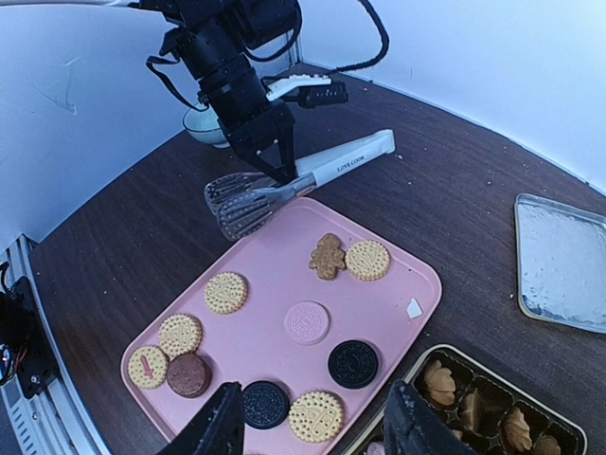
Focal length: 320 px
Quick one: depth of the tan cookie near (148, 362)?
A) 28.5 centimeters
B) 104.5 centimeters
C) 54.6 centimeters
A
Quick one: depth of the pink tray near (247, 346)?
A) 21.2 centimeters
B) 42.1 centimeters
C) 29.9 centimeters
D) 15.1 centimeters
C
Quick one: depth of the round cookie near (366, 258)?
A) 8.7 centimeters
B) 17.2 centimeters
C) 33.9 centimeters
C
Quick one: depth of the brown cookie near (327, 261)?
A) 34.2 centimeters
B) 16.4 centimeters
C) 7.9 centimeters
A
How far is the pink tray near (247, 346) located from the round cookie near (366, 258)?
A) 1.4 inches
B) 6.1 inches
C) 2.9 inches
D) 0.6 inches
B
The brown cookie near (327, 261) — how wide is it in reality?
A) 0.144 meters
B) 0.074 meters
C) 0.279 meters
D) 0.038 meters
D
